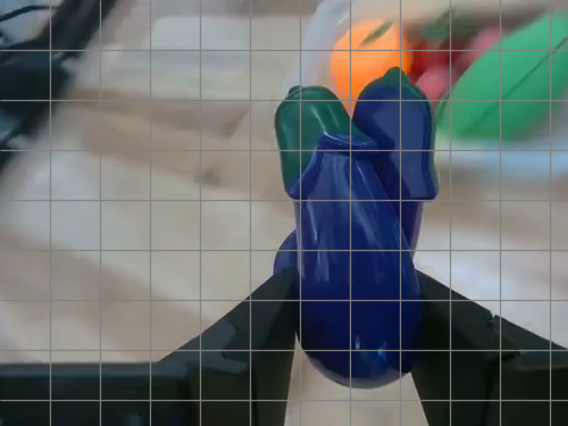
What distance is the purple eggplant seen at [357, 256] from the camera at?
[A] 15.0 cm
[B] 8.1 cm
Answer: [B]
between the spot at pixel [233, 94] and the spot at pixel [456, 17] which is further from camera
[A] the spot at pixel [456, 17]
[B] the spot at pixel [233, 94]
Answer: [B]
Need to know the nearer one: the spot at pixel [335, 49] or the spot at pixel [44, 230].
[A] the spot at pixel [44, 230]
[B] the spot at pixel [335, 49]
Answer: [B]
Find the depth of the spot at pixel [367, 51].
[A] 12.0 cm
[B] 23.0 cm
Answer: [B]
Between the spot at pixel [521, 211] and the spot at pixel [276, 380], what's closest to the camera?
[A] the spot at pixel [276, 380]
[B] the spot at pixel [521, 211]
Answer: [A]
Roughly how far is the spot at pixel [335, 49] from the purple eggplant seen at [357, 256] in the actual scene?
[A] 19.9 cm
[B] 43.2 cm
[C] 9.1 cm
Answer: [A]
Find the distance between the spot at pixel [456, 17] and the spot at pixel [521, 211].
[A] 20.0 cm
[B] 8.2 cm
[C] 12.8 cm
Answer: [C]
